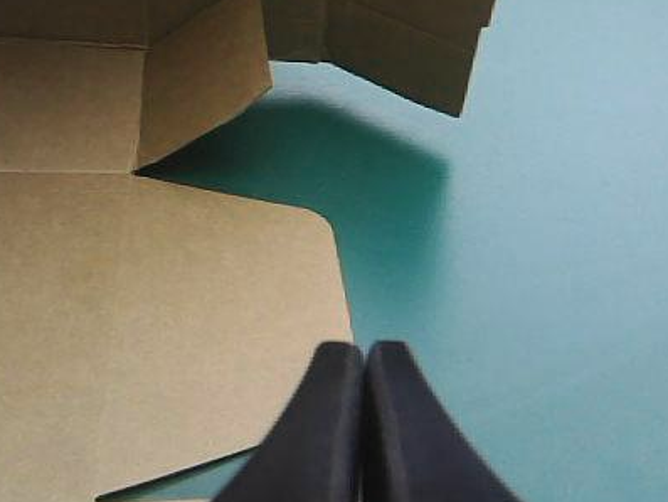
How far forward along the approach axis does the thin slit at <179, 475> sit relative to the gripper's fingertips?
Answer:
12.3cm
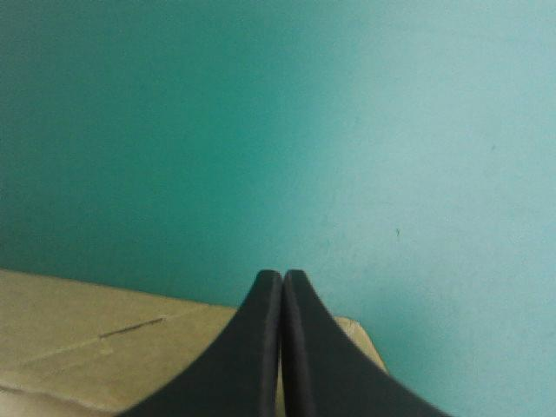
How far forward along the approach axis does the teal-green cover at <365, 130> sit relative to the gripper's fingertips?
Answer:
20.6cm
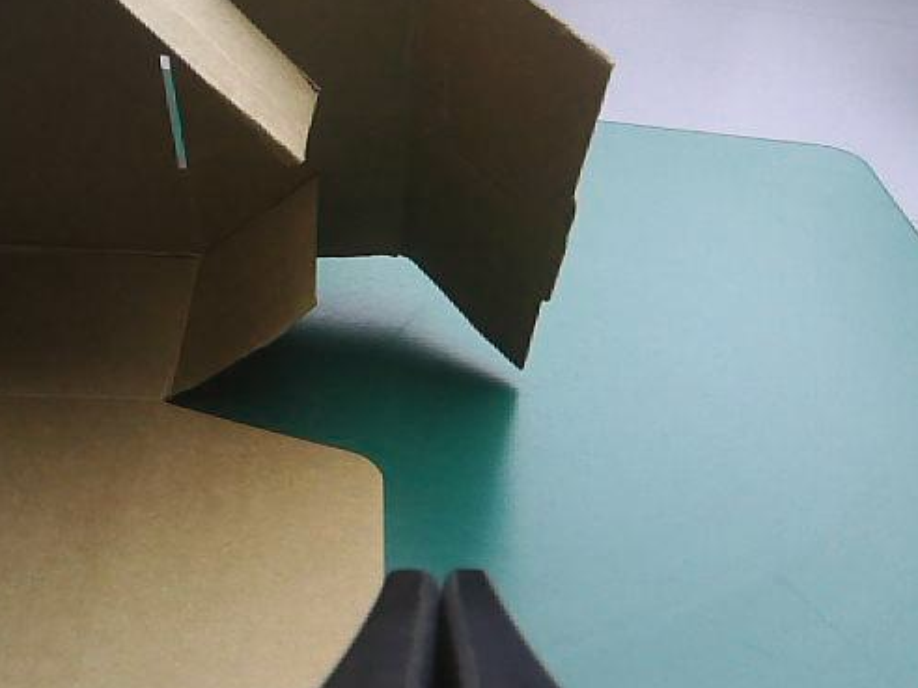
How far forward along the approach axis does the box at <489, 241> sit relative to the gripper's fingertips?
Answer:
26.5cm
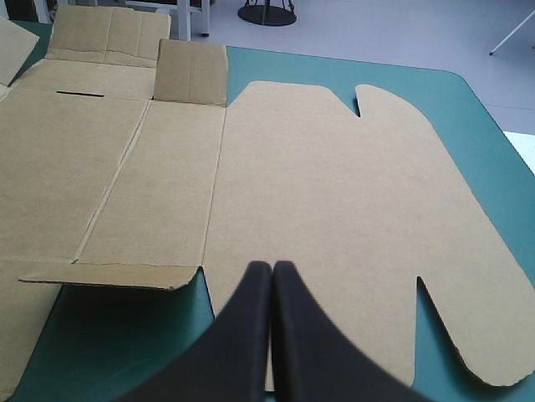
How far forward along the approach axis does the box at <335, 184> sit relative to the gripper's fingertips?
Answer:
28.9cm
